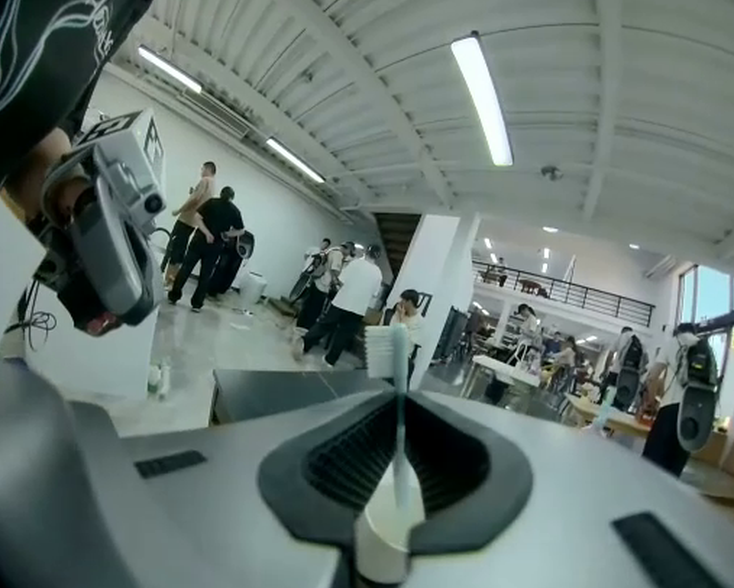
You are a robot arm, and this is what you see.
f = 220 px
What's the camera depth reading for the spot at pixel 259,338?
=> Around 242 centimetres
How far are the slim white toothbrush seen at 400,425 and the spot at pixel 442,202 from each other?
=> Around 321 centimetres
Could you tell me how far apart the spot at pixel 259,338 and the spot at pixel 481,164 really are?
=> Around 309 centimetres
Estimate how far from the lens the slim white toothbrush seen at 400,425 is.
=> Around 10 centimetres
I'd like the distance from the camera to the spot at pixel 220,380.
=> Around 36 centimetres
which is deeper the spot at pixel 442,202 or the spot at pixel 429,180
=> The spot at pixel 442,202
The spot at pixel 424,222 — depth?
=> Around 317 centimetres
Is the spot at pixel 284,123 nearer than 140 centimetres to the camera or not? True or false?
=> False
